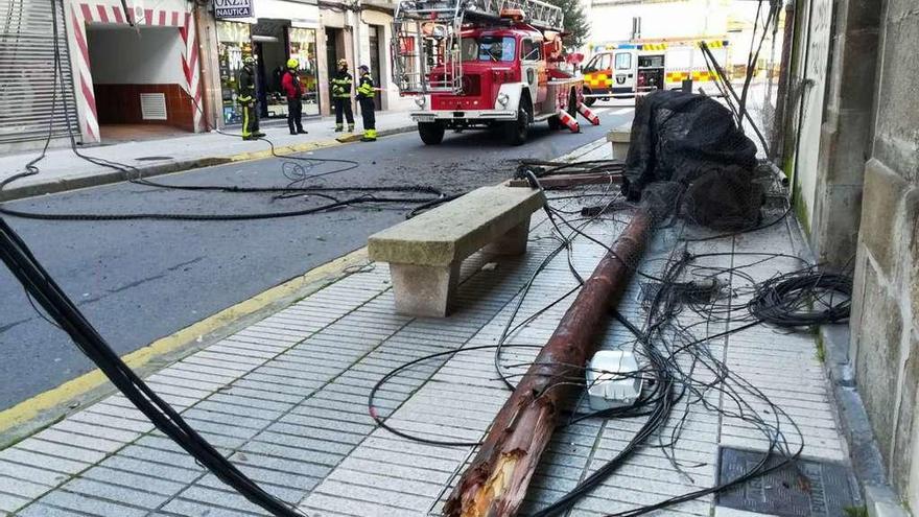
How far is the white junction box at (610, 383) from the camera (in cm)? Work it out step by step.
Edge pixels: (614, 350), (614, 407)
Real size ≈ 28.0 cm
Apparent size = 407 - 350 = 57 px
Focal length ≈ 790 px
Distance = focal length × real size / apparent size = 790 × 28.0 / 57 = 388.1 cm
